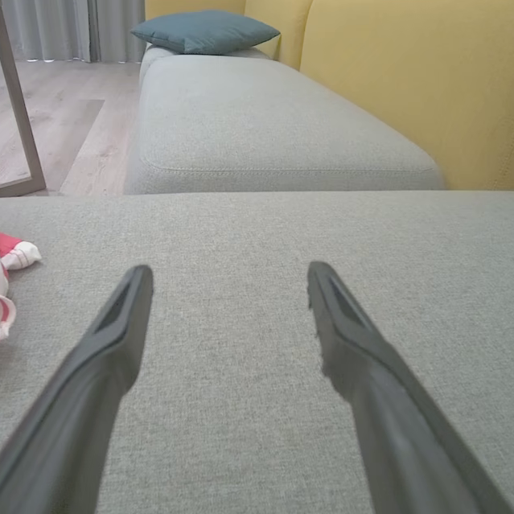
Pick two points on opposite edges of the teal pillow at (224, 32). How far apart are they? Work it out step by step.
Real size ≈ 66.1 cm
Endpoints: (131, 32), (279, 32)
Apparent size = 279 - 131 = 148 px
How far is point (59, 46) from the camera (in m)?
3.329
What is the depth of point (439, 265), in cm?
33.0
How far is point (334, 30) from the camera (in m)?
1.246
